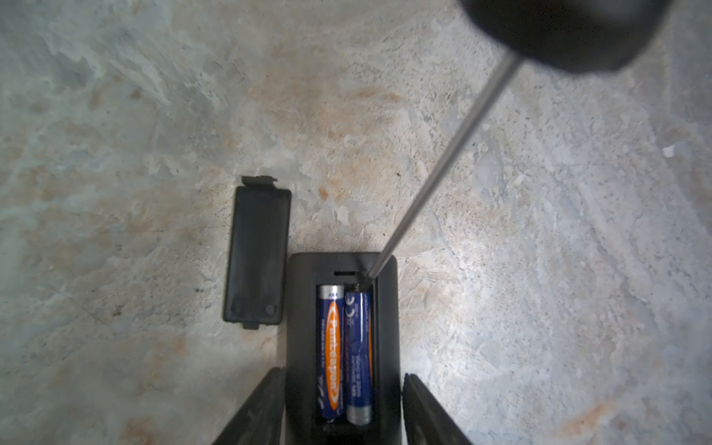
depth at pixel column 569, row 113 - 12 cm.
pixel column 279, row 77 depth value - 12 cm.
pixel column 217, row 269 depth estimate - 11 cm.
depth of pixel column 513, row 411 - 11 cm.
pixel column 180, row 137 depth (from camera) - 11 cm.
pixel column 569, row 113 distance from pixel column 279, row 77 - 14 cm.
pixel column 528, row 131 camera range - 12 cm.
distance camera to pixel column 58, row 244 - 10 cm.
